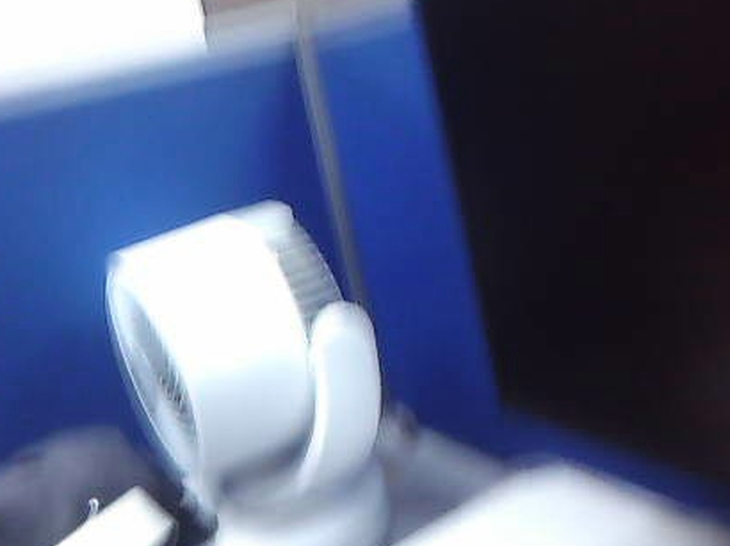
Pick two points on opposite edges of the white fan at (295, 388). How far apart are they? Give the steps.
True size ≈ 17.9 cm
Opposite edges: (158, 440), (376, 358)
Apparent size = √((376 − 158)² + (440 − 358)²) = 233 px
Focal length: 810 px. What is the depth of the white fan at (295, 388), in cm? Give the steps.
Distance = focal length × true size ÷ apparent size = 810 × 17.9 ÷ 233 = 62.2 cm
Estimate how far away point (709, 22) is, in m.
0.276
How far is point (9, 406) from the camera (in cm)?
71.0
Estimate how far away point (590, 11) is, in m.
0.315
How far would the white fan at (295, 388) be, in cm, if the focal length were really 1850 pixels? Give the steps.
Distance = focal length × true size ÷ apparent size = 1850 × 17.9 ÷ 233 = 142.1 cm
